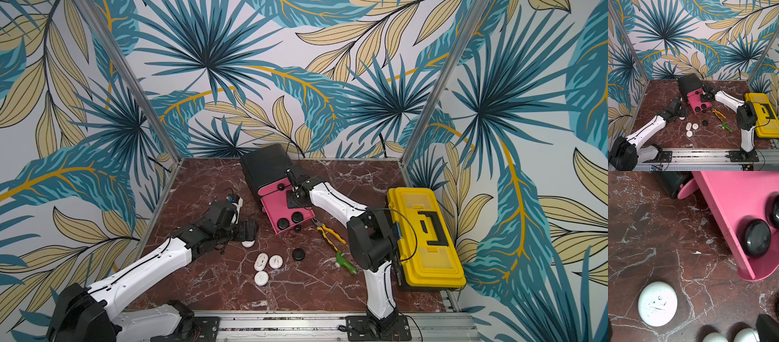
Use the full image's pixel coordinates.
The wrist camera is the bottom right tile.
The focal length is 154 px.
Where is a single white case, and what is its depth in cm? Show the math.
Location: (657, 304)
Endpoints: (637, 304), (677, 304)
Span in pixels = 677 - 637 = 40 px
Real span ~ 4.9 cm
Depth = focal length * real span / span in pixels = 154 * 4.9 / 40 = 18.9 cm
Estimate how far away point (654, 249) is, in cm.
22.3
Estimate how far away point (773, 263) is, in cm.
18.9
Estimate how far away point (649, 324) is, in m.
0.187
